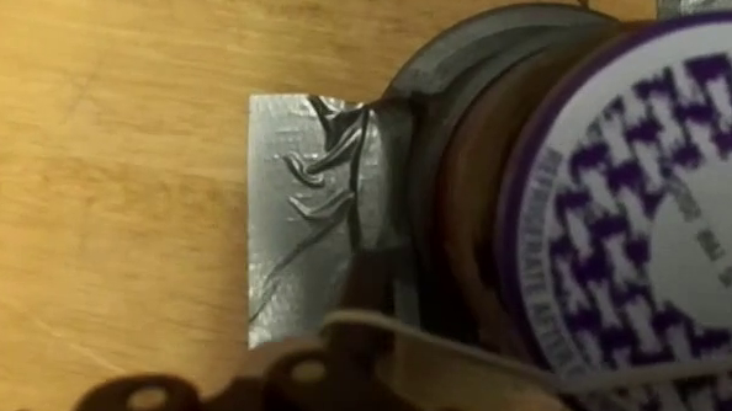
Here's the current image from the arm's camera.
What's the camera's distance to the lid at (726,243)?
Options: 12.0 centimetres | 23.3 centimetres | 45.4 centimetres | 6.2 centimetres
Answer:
12.0 centimetres
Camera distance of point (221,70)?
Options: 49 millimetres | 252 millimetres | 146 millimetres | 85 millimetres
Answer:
252 millimetres
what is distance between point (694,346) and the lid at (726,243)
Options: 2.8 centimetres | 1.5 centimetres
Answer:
1.5 centimetres
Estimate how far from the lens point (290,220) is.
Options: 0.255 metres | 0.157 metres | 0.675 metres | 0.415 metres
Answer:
0.255 metres
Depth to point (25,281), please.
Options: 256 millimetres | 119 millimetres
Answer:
256 millimetres
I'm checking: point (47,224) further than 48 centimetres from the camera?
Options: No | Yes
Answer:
No
